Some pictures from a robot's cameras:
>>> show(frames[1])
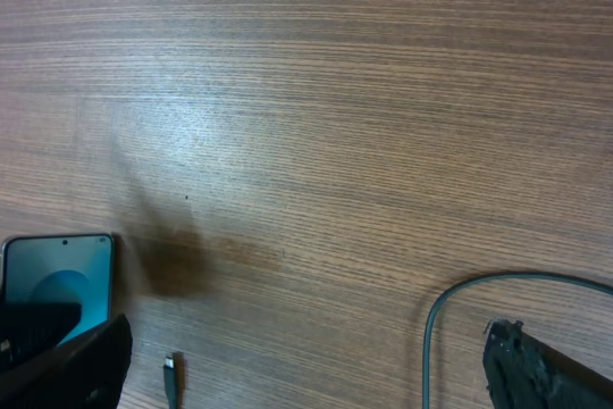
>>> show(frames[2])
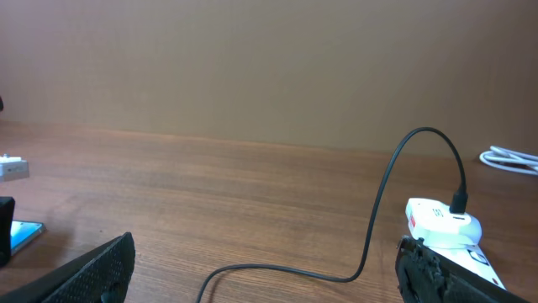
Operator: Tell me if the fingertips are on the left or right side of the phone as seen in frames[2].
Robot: Right
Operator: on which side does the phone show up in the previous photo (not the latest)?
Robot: Left
